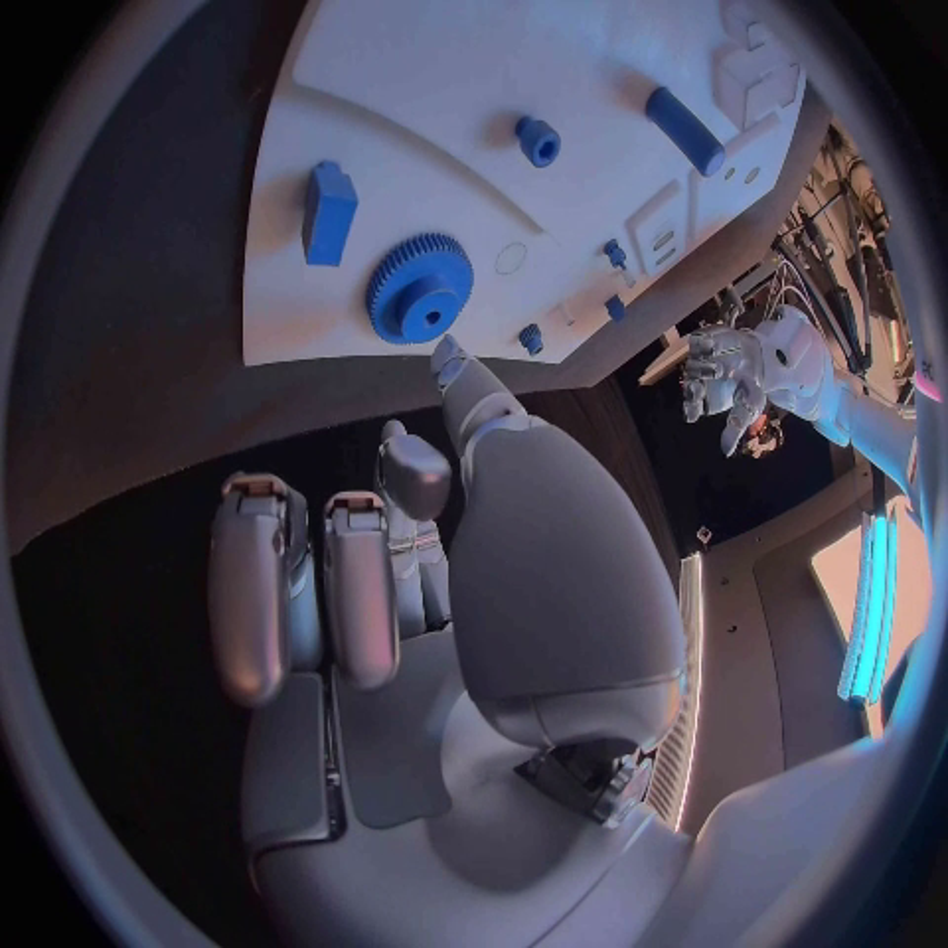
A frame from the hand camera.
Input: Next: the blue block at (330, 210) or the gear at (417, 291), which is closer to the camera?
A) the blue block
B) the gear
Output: A) the blue block
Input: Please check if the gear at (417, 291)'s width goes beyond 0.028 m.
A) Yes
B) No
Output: A) Yes
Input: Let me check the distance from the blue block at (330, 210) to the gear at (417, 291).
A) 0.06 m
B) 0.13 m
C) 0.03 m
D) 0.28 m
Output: A) 0.06 m
